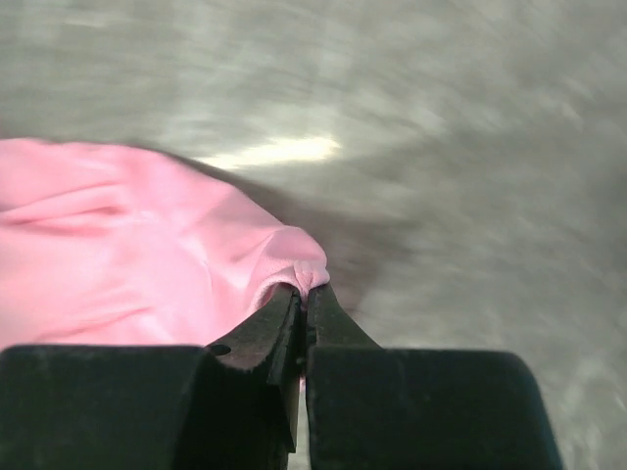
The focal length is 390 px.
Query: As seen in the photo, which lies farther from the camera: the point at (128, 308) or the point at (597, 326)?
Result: The point at (128, 308).
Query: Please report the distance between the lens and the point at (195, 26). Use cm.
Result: 28.8 centimetres.
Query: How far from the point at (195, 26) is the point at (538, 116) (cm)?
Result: 25.0 centimetres.
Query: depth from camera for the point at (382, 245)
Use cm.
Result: 27.6 centimetres.
